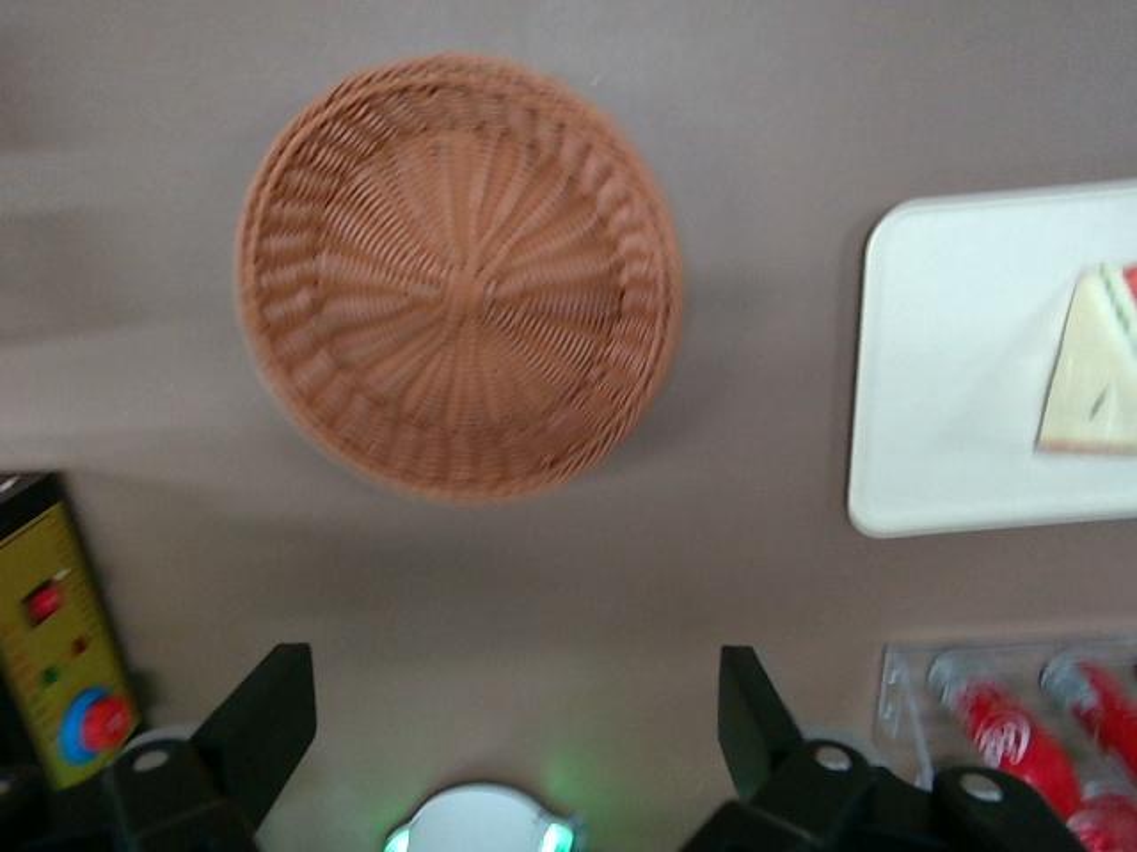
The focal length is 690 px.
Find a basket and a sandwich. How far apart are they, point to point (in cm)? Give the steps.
Basket: at (459, 276), depth: about 49.1 cm
Sandwich: at (1095, 366), depth: about 53.6 cm
Difference in the image plane: about 49.3 cm
Depth difference = 53.6 - 49.1 = 4.5 cm
Total distance = sqrt(difference in the image plane^2 + depth difference^2) = sqrt(49.3^2 + 4.5^2) = 49.5 cm
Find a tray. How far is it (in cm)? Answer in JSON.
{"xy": [940, 355], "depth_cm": 53.1}
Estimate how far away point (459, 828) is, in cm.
64.1
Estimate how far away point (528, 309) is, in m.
0.500
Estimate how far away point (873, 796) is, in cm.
9.8
